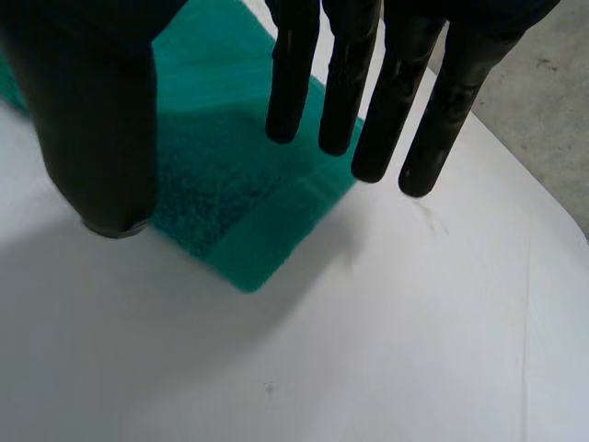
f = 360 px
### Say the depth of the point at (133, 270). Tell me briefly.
4.9 inches from the camera.

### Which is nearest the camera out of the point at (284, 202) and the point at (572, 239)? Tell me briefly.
The point at (284, 202), I think.

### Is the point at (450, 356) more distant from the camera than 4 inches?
Yep

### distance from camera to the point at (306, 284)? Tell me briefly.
About 6.4 inches.

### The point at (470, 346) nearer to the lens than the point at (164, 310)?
Nope

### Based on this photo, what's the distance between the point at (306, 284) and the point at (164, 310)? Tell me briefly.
Around 2.5 inches, point to point.

